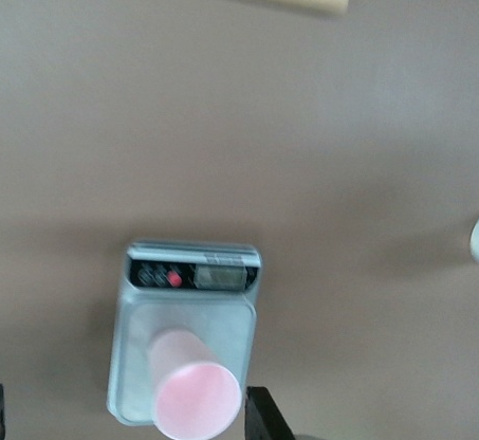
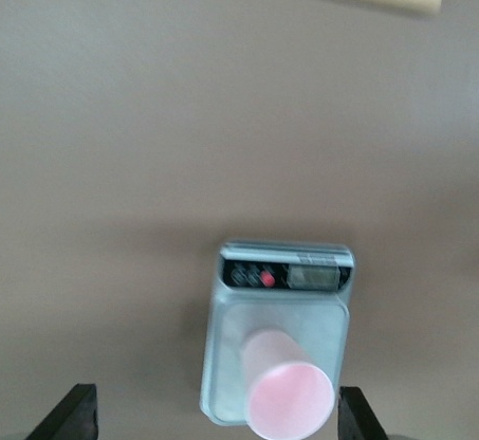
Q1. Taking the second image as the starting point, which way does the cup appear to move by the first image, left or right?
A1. Left.

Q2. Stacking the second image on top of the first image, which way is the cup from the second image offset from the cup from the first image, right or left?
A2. Right.

